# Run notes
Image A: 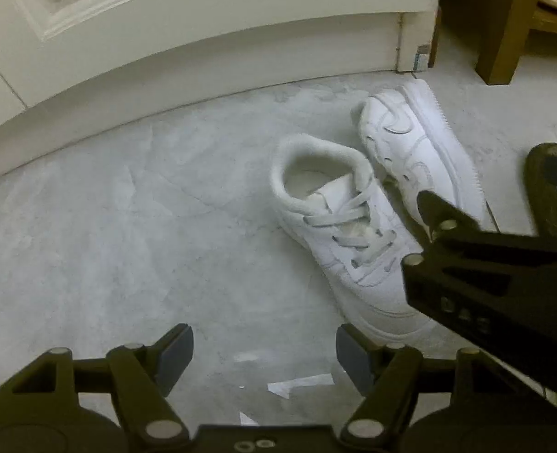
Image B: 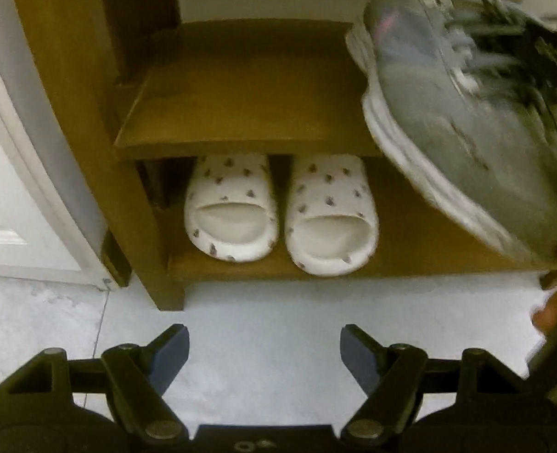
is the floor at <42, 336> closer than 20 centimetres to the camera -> no
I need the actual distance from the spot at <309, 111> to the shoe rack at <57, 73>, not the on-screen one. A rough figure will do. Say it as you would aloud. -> seventeen centimetres
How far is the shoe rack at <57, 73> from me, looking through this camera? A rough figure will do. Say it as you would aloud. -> sixteen centimetres
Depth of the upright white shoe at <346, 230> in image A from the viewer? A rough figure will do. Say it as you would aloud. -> twenty centimetres
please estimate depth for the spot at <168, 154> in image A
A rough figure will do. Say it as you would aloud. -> thirty-one centimetres
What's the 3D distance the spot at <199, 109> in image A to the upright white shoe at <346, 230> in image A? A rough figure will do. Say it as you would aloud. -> twenty-two centimetres
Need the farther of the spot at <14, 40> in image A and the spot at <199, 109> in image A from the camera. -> the spot at <199, 109> in image A
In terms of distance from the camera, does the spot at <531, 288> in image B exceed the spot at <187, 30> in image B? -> yes
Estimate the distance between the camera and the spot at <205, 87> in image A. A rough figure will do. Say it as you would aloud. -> thirty-two centimetres
